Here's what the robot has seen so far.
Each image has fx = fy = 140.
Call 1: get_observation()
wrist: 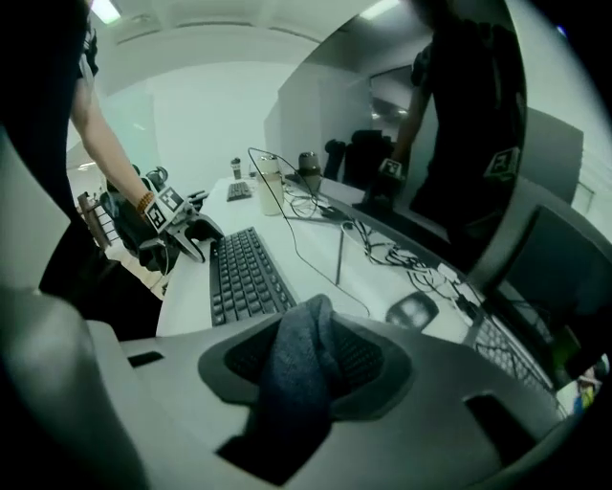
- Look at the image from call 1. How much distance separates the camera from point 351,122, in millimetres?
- Relative to the camera, point 351,122 sits at a depth of 191 mm.
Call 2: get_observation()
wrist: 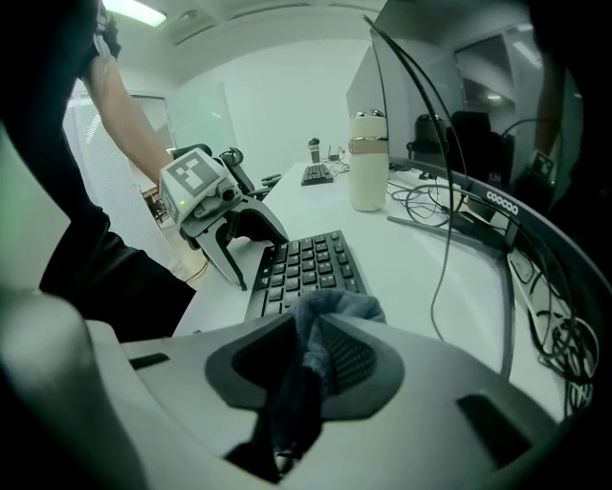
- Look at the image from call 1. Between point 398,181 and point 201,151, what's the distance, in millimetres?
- In the real scene, point 398,181 and point 201,151 are separated by 2538 mm, point to point.
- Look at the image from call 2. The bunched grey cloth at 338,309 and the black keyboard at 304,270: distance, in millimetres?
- Taking depth into account, the bunched grey cloth at 338,309 and the black keyboard at 304,270 are 70 mm apart.
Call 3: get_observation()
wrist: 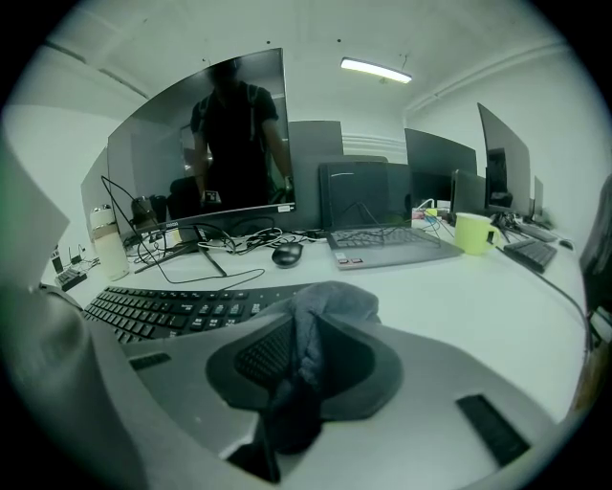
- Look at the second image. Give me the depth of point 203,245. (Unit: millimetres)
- The distance from the camera to point 203,245 is 163 mm.
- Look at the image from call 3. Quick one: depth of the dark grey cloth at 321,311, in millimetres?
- The dark grey cloth at 321,311 sits 105 mm from the camera.
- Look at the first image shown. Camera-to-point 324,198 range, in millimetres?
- The z-distance from the camera to point 324,198 is 341 mm.
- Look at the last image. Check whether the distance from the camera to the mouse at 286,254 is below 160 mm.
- no
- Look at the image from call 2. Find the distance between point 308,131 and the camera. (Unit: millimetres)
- The distance between the lens and point 308,131 is 1722 mm.
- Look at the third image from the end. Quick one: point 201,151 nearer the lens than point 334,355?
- no
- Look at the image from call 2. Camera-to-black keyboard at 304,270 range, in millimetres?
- The estimated depth of the black keyboard at 304,270 from the camera is 171 mm.
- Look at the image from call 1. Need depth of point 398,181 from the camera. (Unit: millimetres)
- The image puts point 398,181 at a depth of 162 mm.
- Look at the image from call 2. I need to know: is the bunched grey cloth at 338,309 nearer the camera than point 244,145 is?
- yes
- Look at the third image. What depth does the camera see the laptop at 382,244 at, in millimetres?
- The camera depth at the laptop at 382,244 is 321 mm.
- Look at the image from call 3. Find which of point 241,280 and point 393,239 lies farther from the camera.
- Ranking point 241,280 and point 393,239 by depth, the farther comes out as point 393,239.
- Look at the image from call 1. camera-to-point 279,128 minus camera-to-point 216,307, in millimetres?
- The camera's distance to point 279,128 is greater than its distance to point 216,307 by 334 mm.
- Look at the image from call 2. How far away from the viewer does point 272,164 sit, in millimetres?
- The z-distance from the camera to point 272,164 is 2053 mm.
